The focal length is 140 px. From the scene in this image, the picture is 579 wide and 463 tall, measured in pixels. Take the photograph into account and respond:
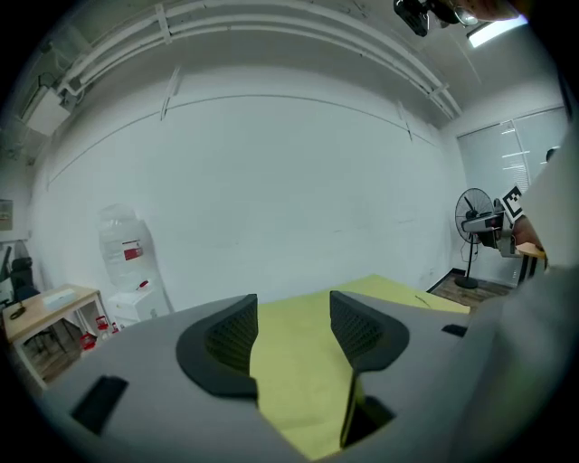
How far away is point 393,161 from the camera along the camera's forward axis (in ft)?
3.480

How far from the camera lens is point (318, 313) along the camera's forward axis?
0.537 meters

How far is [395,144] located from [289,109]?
1133mm

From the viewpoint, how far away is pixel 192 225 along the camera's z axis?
72.6 centimetres

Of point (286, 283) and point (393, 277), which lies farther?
point (393, 277)

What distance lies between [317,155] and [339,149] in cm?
21.0

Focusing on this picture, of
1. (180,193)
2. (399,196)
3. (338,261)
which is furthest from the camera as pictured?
(399,196)

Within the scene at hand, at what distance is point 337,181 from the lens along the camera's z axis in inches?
36.43

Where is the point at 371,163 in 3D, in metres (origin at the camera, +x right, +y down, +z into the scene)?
(0.683, -0.561, 0.995)

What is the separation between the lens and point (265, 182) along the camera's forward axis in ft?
2.674

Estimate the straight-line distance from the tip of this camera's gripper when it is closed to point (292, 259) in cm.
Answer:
76.8

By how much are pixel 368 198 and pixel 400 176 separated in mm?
539

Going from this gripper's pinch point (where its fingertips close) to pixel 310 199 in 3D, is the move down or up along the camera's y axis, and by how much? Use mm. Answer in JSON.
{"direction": "up", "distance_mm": 250}

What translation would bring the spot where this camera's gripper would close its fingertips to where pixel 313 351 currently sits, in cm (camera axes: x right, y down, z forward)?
(6.4, 33.9, 23.8)

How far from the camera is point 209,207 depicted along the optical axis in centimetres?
74.6

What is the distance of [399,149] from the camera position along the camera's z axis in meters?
1.089

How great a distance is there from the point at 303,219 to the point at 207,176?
2.175ft

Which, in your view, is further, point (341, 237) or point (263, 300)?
point (341, 237)

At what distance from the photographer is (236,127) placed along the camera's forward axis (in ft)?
2.479

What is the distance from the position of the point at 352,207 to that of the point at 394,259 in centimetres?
70.0

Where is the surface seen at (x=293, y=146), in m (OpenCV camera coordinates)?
(0.019, -0.560, 0.846)

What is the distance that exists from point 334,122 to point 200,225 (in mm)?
1243

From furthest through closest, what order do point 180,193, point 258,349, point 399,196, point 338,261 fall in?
1. point 399,196
2. point 338,261
3. point 180,193
4. point 258,349

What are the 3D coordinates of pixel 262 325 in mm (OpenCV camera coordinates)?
(-115, 400, 487)

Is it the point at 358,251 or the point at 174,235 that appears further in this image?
the point at 358,251

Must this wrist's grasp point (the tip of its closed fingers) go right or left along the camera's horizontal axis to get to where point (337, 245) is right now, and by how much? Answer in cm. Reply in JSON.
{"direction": "right", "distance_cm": 32.6}

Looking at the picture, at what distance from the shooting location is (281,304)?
636 mm
